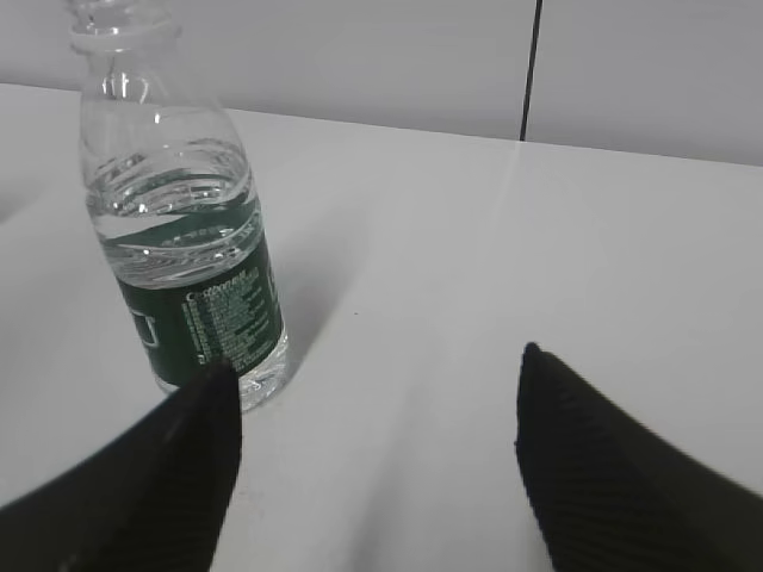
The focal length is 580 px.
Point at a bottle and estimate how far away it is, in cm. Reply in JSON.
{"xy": [190, 238], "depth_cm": 20.1}
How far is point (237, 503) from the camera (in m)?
0.232
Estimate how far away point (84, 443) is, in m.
0.259
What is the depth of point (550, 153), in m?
0.445
